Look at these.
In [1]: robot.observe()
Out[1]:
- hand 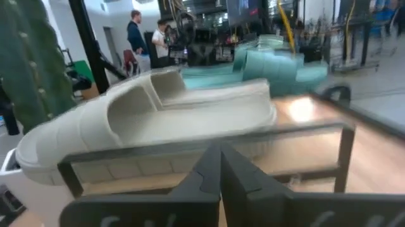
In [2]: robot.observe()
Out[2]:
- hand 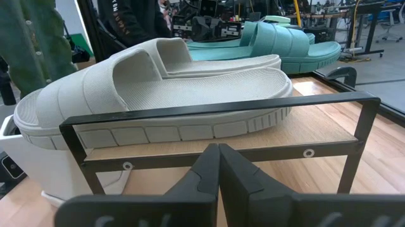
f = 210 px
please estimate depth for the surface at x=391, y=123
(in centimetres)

41

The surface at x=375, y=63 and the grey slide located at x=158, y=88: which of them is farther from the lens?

surface at x=375, y=63

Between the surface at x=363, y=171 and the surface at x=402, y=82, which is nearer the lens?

surface at x=363, y=171

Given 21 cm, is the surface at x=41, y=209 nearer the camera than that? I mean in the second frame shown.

no

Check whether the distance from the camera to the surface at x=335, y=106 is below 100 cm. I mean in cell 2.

yes

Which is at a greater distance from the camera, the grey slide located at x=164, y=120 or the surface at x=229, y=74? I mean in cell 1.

surface at x=229, y=74

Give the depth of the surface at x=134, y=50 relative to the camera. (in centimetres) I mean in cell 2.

18

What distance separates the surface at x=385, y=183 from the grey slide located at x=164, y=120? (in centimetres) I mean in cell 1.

35

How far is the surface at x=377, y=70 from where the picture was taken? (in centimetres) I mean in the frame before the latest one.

369

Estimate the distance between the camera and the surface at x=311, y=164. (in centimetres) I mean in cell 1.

15

